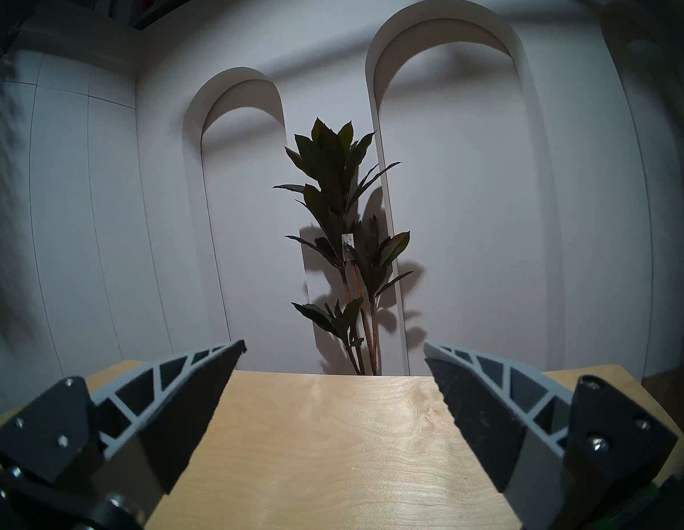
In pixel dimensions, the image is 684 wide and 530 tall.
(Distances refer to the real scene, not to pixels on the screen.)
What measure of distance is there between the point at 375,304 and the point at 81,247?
5.767 feet

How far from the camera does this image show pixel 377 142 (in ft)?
4.718

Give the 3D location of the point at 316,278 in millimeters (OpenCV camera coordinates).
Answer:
(-142, 73, 1571)

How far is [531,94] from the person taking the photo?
3.921 ft

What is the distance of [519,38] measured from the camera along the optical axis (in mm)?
1110

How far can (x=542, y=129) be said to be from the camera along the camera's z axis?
1.182 meters

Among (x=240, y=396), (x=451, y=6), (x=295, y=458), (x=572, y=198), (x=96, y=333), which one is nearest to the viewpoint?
(x=295, y=458)

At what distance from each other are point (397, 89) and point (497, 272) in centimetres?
115.3

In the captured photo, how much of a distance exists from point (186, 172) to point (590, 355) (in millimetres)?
2598

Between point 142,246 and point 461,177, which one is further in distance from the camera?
point 142,246

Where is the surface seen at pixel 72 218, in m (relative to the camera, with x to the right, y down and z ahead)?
(-1.586, -0.278, 1.370)

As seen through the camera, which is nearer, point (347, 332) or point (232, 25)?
point (347, 332)

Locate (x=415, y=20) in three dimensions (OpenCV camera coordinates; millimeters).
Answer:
(417, -1372, 1366)

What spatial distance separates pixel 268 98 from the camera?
1726 mm

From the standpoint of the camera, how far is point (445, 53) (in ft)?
4.550

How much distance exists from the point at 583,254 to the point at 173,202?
2409 mm

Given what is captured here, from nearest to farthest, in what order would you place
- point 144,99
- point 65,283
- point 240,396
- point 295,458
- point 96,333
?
1. point 295,458
2. point 240,396
3. point 65,283
4. point 96,333
5. point 144,99

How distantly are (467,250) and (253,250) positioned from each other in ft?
4.441

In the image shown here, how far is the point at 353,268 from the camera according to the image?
1359 mm

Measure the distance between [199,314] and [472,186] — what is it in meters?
1.927

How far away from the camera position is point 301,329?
6.086 feet

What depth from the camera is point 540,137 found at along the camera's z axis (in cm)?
121.6

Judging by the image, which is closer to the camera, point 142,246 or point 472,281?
point 472,281
